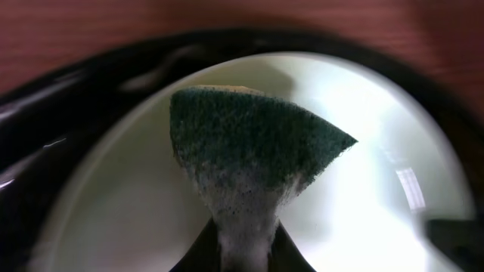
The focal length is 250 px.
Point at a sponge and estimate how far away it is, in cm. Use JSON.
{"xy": [254, 146], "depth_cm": 7.2}
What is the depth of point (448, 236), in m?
0.112
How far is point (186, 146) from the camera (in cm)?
7.6
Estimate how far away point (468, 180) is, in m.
0.150
